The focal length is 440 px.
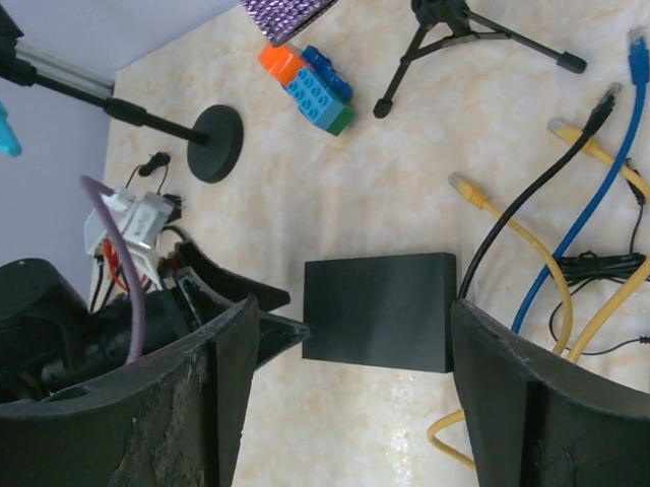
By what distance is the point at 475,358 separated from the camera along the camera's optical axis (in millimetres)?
113

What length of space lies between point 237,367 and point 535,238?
267 millimetres

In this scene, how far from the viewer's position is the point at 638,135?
0.30 meters

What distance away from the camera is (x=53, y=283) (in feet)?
1.06

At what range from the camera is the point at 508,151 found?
0.36m

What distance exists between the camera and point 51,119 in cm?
86.4

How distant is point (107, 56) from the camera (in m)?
0.83

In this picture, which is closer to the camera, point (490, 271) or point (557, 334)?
point (557, 334)

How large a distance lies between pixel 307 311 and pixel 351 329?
0.06 meters

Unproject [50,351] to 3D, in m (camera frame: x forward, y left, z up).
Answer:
(0.337, 0.199, -0.079)

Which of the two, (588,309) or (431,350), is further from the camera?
(431,350)

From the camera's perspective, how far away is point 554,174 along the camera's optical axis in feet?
1.03

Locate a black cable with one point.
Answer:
(532,190)

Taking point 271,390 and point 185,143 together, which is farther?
point 185,143

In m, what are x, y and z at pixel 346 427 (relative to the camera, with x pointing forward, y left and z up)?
(0.431, -0.022, -0.182)

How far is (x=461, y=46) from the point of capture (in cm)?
40.2

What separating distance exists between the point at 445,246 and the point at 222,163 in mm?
336

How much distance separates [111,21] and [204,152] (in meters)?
0.31
